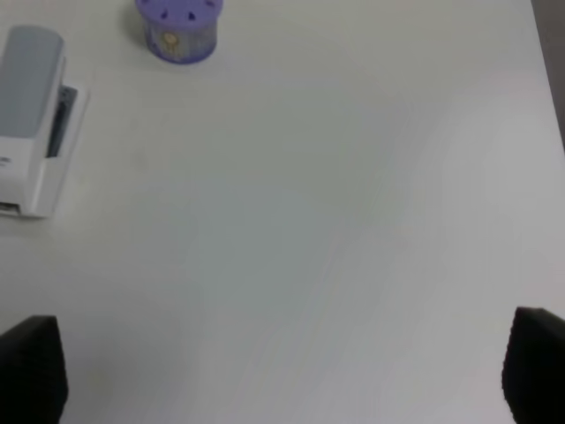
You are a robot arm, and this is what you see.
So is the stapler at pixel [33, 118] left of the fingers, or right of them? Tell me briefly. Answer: Easy: left.
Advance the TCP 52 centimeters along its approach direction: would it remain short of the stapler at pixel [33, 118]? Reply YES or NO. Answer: NO
